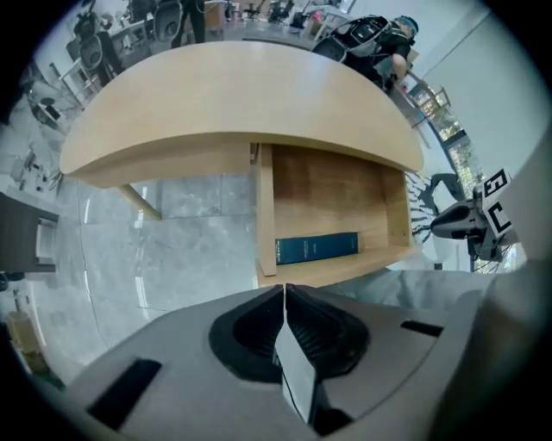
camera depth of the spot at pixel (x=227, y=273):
0.477 m
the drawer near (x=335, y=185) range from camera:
0.245 m
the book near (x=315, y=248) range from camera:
0.196 m
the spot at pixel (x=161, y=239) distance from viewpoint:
0.434 m
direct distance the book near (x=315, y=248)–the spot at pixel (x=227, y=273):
0.420 m
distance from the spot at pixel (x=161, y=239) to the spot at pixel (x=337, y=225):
0.640 m
